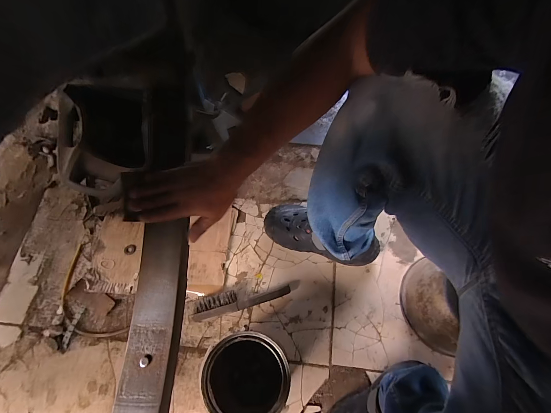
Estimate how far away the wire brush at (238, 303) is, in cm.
63.1
